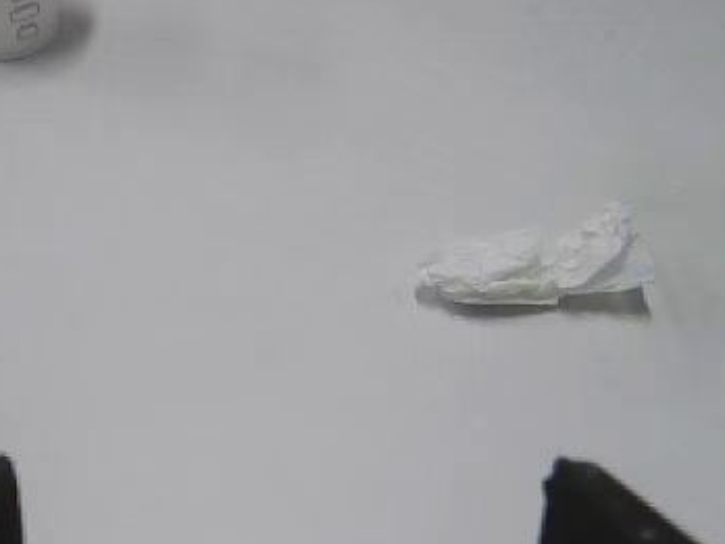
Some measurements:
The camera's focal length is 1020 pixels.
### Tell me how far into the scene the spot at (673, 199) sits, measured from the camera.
Roughly 0.536 metres

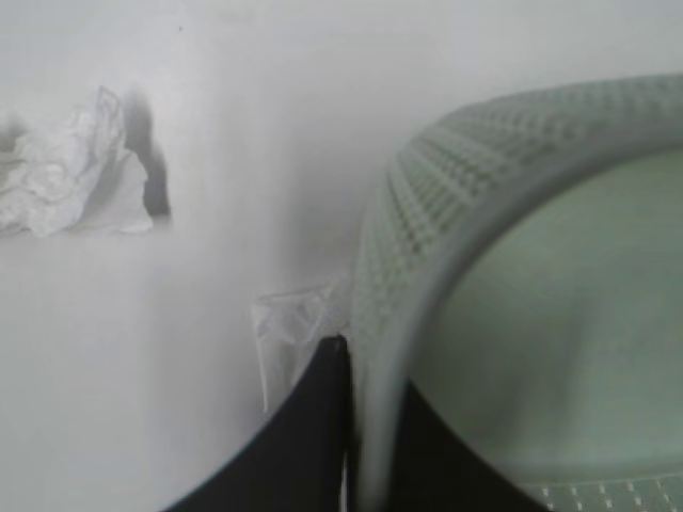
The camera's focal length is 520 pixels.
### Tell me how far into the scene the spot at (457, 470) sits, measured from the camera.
Roughly 0.070 metres

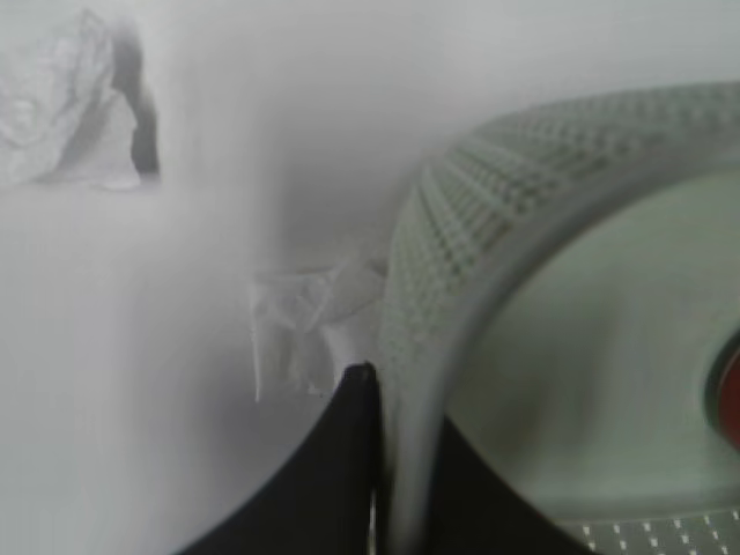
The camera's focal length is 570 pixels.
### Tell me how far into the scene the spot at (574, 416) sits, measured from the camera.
Roughly 0.175 metres

